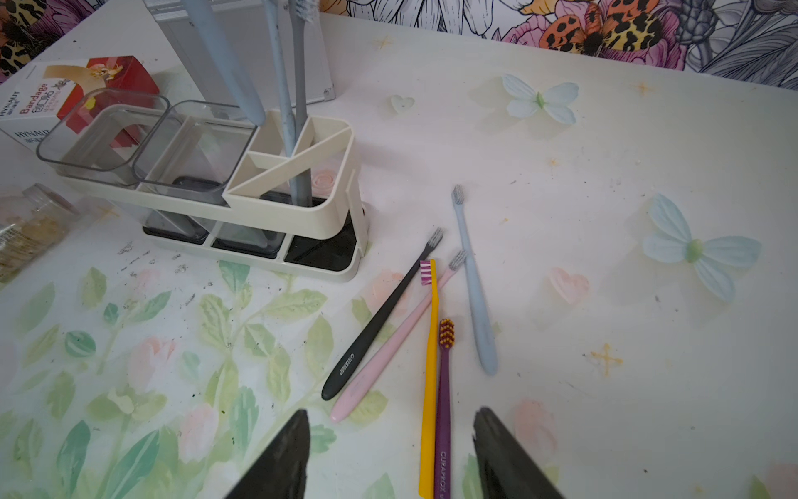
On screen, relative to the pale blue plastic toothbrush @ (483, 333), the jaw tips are lower.
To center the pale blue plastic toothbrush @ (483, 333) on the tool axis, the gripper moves 8.1 cm to the right and 7.8 cm down.
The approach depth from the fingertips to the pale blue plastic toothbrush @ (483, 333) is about 13.5 cm.
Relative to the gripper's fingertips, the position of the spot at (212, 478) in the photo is lower.
